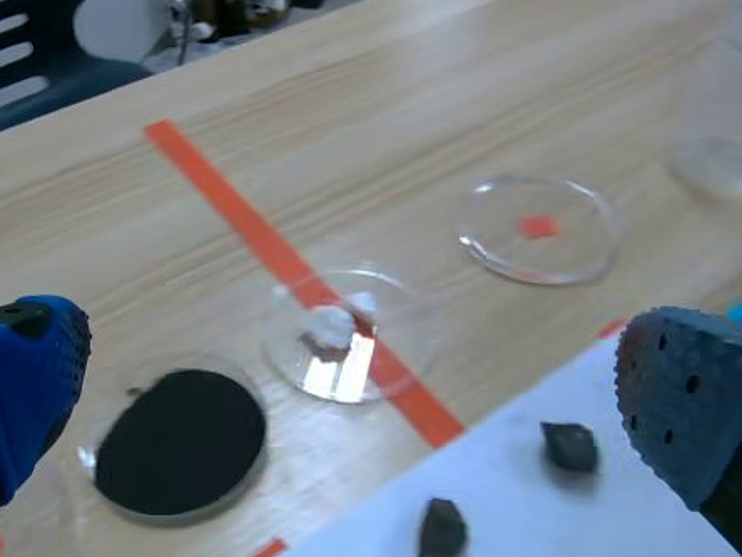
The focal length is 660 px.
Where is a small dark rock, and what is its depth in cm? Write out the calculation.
Position in the image: (445, 534)
Endpoints: (422, 530), (466, 539)
Span in pixels = sqrt((466 - 422)**2 + (539 - 530)**2) = 45 px
Physical span ~ 1.8 cm
Depth = focal length * physical span / span in pixels = 660 * 1.8 / 45 = 26.4 cm
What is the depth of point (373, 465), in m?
0.30
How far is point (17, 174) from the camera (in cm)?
45.6
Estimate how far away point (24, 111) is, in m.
1.04
